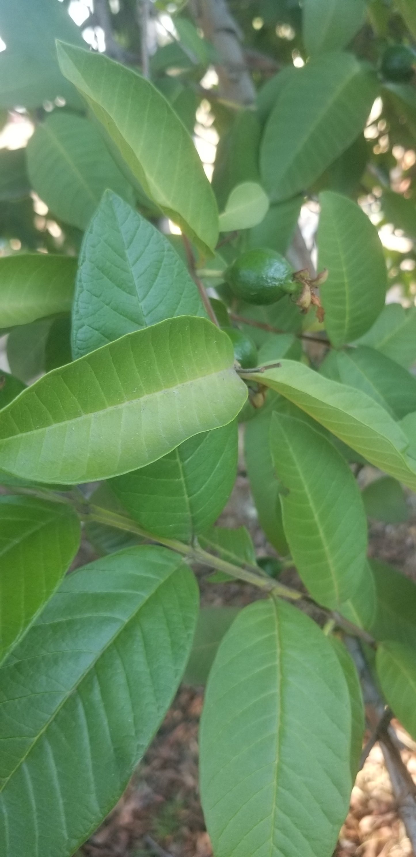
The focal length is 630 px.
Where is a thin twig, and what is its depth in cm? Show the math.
Pixel: (218, 564)
Opposite edges: (79, 510), (372, 638)
Apparent size = √((372 − 79)² + (638 − 510)²) = 320 px
Actual size ≈ 12.0 cm
Depth = focal length × actual size ÷ apparent size = 630 × 12.0 ÷ 320 = 23.6 cm
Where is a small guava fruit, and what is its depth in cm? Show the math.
Pixel: (260, 277)
Opposite edges: (224, 274), (298, 284)
Apparent size = √((298 − 224)² + (284 − 274)²) = 75 px
Actual size ≈ 2.8 cm
Depth = focal length × actual size ÷ apparent size = 630 × 2.8 ÷ 75 = 23.5 cm
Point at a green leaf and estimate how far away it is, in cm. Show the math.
Pixel: (146, 140)
Opposite edges: (61, 42), (216, 237)
Apparent size = √((216 − 61)² + (237 − 42)²) = 249 px
Actual size ≈ 8.2 cm
Depth = focal length × actual size ÷ apparent size = 630 × 8.2 ÷ 249 = 20.7 cm
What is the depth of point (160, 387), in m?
0.17
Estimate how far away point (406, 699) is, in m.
0.25
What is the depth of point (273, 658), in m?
0.22
